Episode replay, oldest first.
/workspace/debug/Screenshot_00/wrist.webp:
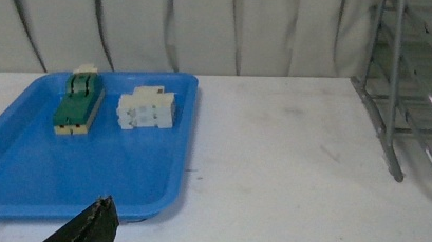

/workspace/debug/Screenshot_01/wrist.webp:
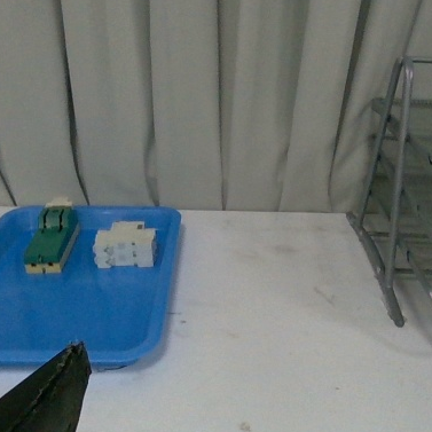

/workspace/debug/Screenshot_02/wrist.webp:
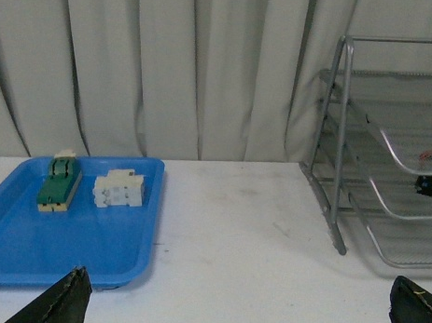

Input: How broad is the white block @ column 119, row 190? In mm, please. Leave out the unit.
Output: 78
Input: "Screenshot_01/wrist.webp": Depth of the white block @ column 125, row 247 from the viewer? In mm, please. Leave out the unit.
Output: 595
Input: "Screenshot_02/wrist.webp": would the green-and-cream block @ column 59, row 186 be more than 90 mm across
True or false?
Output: False
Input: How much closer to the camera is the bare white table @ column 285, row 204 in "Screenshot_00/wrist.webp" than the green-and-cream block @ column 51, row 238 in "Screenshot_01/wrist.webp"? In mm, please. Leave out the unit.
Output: 133
